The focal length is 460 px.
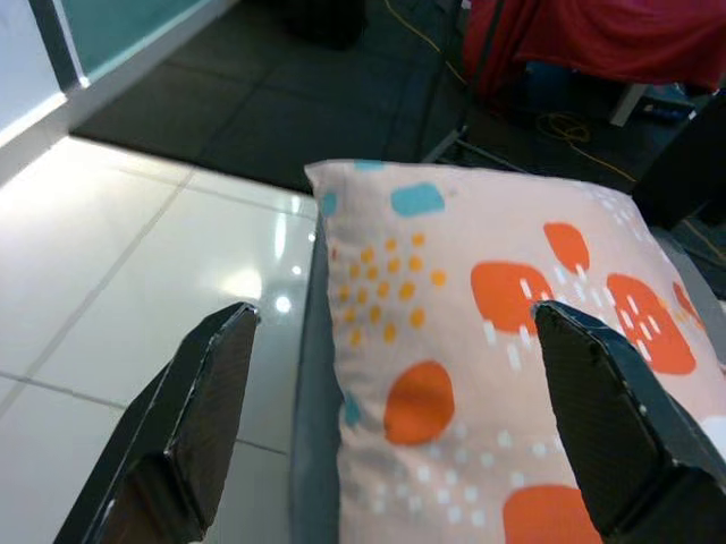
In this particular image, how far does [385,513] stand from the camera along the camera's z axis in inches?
11.91

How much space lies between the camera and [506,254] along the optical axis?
0.388m

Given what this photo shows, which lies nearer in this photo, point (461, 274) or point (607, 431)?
point (607, 431)

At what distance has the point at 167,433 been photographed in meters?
0.070

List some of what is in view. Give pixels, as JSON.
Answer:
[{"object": "white tiled floor", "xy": [137, 285]}]

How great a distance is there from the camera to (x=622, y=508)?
0.075 metres

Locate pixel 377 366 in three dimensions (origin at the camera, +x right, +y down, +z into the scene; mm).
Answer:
(9, 75, 360)

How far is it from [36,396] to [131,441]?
36.60 inches

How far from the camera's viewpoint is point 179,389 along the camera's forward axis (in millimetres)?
77

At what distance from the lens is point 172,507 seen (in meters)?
0.071

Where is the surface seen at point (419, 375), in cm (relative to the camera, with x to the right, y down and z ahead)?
(3.9, 7.8, 33.9)

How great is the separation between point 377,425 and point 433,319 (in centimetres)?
9.0

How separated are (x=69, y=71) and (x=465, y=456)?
4.063 feet

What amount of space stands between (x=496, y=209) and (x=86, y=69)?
1179 mm

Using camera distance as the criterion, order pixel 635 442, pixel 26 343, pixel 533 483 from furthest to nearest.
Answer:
pixel 26 343 → pixel 533 483 → pixel 635 442

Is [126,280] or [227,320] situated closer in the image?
[227,320]

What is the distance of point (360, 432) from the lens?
1.128 feet

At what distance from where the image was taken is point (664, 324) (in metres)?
0.377
